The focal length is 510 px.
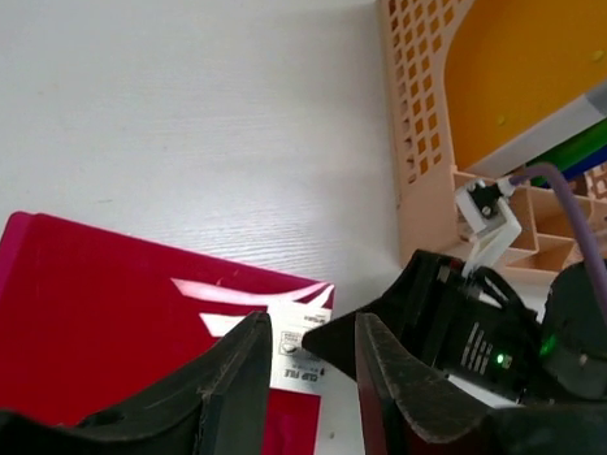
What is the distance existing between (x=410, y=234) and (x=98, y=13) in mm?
318

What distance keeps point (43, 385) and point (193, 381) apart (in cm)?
26.6

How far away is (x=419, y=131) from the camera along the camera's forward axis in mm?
466

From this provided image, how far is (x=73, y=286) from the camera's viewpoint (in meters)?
0.34

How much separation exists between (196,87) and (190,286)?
0.584 ft

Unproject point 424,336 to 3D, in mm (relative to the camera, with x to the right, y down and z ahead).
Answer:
(76, 68, 311)

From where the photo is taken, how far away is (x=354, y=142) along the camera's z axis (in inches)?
19.00

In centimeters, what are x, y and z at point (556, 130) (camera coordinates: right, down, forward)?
(18.5, -7.1, 36.4)

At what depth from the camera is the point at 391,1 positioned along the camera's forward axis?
1.643 feet

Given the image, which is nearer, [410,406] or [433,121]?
[410,406]

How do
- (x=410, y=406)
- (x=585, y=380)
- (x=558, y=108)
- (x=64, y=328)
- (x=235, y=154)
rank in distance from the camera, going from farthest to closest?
1. (x=235, y=154)
2. (x=558, y=108)
3. (x=64, y=328)
4. (x=585, y=380)
5. (x=410, y=406)

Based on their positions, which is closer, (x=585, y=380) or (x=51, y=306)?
(x=585, y=380)

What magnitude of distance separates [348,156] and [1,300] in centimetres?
29.7

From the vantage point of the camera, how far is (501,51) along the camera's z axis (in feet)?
1.32

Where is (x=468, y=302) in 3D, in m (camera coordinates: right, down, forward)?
(0.100, 0.045, 0.302)

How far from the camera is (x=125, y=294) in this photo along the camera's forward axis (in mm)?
346

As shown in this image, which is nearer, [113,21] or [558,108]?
[558,108]

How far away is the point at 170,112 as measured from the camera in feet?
1.40

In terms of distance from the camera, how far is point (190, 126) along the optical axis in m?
0.43

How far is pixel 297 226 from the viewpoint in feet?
1.41

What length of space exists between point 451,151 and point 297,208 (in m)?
0.14

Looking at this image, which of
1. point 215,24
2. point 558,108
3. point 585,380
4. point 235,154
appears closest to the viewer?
point 585,380

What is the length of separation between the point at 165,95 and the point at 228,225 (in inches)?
4.74
